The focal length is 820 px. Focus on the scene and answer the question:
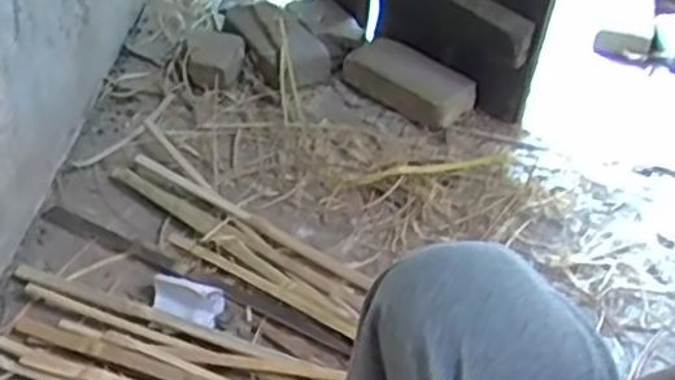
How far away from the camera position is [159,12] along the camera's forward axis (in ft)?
4.931

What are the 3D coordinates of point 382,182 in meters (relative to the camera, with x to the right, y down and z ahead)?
(0.064, -0.011, 1.180)

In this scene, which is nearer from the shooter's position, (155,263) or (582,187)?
(155,263)

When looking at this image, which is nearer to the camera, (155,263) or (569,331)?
(569,331)

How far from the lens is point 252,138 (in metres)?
1.264

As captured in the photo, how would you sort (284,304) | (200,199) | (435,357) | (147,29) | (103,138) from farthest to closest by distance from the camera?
(147,29) → (103,138) → (200,199) → (284,304) → (435,357)

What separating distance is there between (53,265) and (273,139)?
37.4cm

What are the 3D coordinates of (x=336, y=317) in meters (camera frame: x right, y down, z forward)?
(-0.001, 0.154, 0.998)

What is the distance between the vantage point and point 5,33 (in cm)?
98.3

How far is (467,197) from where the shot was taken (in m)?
1.188

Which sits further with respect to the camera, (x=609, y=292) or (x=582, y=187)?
(x=582, y=187)

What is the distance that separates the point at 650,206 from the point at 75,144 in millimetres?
860

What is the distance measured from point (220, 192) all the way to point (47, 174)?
0.808 ft

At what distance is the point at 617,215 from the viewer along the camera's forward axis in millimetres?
1189

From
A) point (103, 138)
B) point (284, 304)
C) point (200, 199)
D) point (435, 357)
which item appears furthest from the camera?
point (103, 138)

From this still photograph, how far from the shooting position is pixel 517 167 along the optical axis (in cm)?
122.5

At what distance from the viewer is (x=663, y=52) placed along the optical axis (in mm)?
1469

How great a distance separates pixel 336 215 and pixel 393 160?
127mm

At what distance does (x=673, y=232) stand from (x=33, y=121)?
2.947 ft

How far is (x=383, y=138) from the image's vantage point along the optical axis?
127.0cm

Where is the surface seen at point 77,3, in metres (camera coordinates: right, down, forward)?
(-0.383, -0.275, 1.206)

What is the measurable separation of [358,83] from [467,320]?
926 mm

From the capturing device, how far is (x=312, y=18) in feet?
4.746
